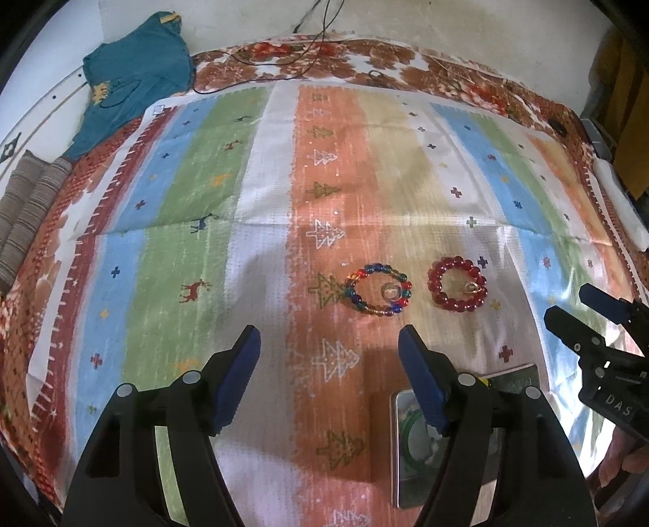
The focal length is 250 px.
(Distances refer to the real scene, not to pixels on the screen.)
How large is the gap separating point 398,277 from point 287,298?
0.376 ft

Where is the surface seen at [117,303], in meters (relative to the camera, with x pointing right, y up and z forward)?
(-0.245, -0.042, 0.211)

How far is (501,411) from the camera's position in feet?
0.190

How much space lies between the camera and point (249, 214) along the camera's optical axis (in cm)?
27.4

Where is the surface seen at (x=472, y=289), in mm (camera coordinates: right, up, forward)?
(161, -25, 247)

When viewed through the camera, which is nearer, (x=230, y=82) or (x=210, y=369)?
(x=210, y=369)

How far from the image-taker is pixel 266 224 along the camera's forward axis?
270 millimetres

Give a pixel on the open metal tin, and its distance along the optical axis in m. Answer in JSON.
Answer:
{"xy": [396, 450], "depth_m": 0.122}

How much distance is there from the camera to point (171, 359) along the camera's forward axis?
191 mm

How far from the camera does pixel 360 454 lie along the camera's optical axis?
6.57 inches

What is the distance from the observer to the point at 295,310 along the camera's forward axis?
0.227m

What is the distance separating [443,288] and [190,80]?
77.8cm

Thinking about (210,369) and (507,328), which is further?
(507,328)

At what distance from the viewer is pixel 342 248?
26.6cm

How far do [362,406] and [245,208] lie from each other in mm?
244

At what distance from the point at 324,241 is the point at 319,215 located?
0.035 meters

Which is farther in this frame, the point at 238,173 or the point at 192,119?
the point at 192,119

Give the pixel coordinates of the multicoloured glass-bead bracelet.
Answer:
(379, 289)

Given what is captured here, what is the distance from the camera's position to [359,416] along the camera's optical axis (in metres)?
0.185
